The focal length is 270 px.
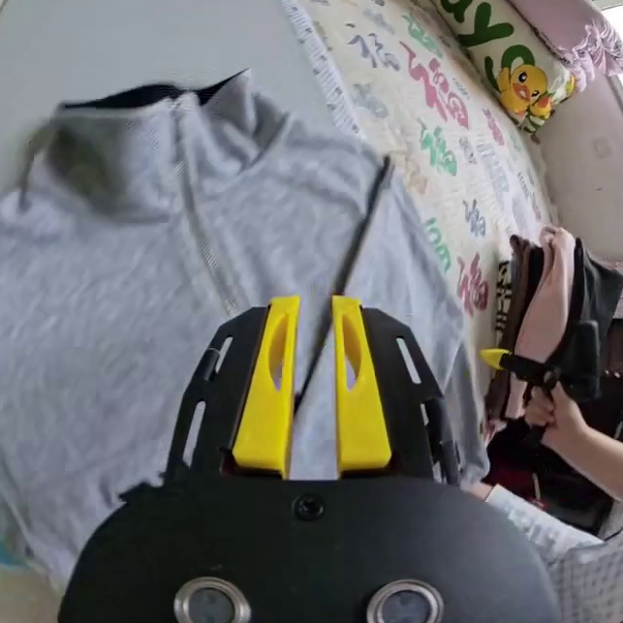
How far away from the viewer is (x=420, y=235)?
0.354 m

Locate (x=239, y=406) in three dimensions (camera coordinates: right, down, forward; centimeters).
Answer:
(-2.1, 2.8, 7.5)

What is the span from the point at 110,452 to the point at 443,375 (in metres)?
0.400

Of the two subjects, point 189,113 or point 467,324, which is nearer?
point 189,113

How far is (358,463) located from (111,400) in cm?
20.6

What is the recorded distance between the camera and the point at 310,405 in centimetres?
23.1

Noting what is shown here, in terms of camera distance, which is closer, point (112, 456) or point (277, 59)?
point (112, 456)

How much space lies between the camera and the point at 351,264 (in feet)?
0.954

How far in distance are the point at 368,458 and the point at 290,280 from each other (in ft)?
0.680

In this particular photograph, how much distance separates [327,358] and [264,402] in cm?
16.7

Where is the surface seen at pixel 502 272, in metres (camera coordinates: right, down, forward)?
(0.405, -0.077, 0.489)

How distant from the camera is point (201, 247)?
217mm

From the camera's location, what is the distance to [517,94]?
0.554m

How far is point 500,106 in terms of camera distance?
2.175 feet

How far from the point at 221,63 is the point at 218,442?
35.5 cm

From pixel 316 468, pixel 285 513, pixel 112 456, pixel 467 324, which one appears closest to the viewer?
pixel 285 513

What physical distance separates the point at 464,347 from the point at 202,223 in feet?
1.381

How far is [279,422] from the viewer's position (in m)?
0.072

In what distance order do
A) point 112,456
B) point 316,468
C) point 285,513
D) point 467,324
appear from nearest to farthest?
point 285,513 < point 112,456 < point 316,468 < point 467,324

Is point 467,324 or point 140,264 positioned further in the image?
point 467,324

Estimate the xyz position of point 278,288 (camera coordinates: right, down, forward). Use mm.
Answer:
(-30, -21, 250)

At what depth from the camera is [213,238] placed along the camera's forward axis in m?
0.222

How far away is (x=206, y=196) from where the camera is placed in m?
0.218
